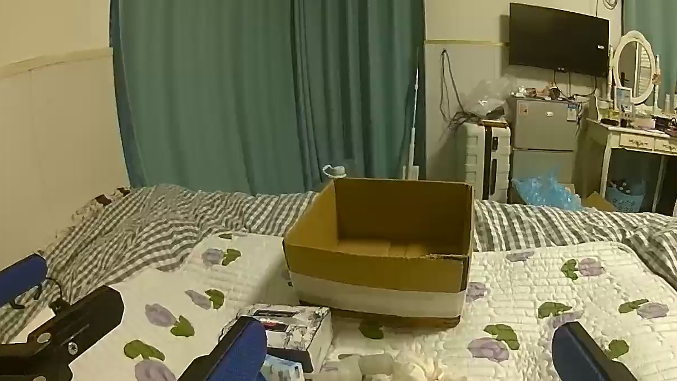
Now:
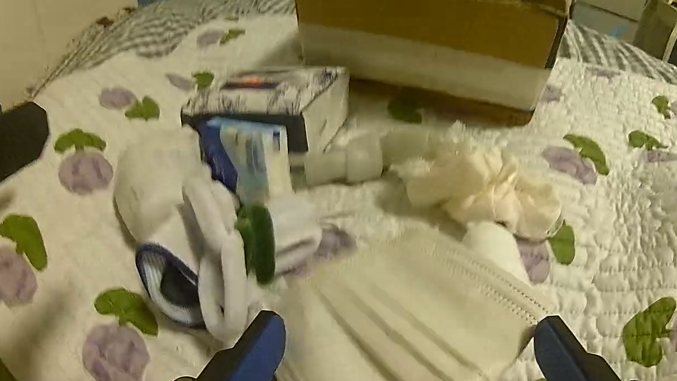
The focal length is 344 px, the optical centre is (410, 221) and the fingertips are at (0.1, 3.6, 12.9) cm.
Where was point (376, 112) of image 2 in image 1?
[352, 331]
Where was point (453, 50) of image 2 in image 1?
[397, 290]
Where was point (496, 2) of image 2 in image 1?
[420, 259]
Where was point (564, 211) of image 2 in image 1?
out of view
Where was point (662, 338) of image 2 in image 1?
out of view
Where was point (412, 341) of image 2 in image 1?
out of view
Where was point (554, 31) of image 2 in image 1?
[461, 269]
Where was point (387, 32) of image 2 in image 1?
[352, 282]
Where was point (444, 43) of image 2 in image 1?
[391, 287]
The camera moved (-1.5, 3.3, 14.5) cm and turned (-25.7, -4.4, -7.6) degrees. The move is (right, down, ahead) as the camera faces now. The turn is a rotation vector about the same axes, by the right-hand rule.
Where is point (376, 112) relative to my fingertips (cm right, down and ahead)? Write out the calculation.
Same point in image 1: (352, 331)
Lens distortion: too large to triangulate
Depth ≈ 28.3 cm
Right of the camera ≈ -2.9 cm
Down from the camera ≈ -9.3 cm
Offset = (right, down, depth) − fingertips = (-2.9, -9.3, 28.3) − (0.1, 3.6, 12.9) = (-3.0, -12.9, 15.4) cm
Would the fingertips close on that exact spot? no
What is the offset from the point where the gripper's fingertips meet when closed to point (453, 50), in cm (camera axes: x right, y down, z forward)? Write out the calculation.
Same point in image 1: (397, 290)
Lens distortion: too large to triangulate
Depth ≈ 23.3 cm
Right of the camera ≈ 3.2 cm
Down from the camera ≈ -12.8 cm
Offset = (right, down, depth) − fingertips = (3.2, -12.8, 23.3) − (0.1, 3.6, 12.9) = (3.1, -16.4, 10.4) cm
Would the fingertips close on that exact spot? no
